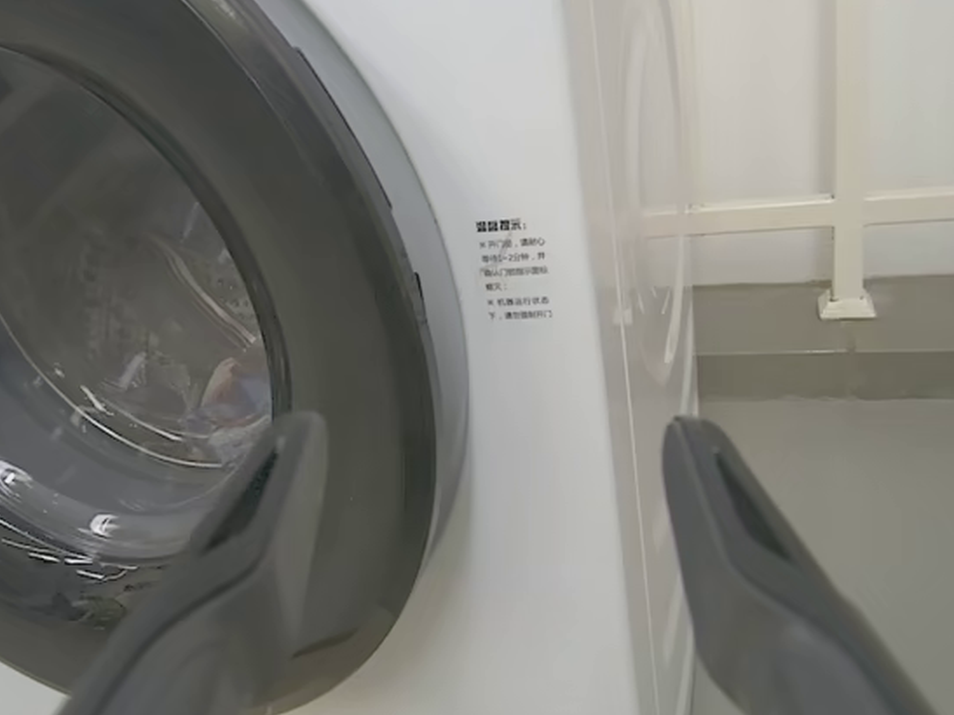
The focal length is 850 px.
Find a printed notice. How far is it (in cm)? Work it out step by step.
Location: (511, 250)
Edges: (510, 219), (518, 321)
Size in pixels = √((518 - 510)² + (321 - 219)²) = 102 px
True size ≈ 4.5 cm
Distance = focal length × true size / size in pixels = 850 × 4.5 / 102 = 37.5 cm
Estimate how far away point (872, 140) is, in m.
1.070
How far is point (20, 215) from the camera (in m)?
0.514
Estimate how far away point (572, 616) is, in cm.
42.2
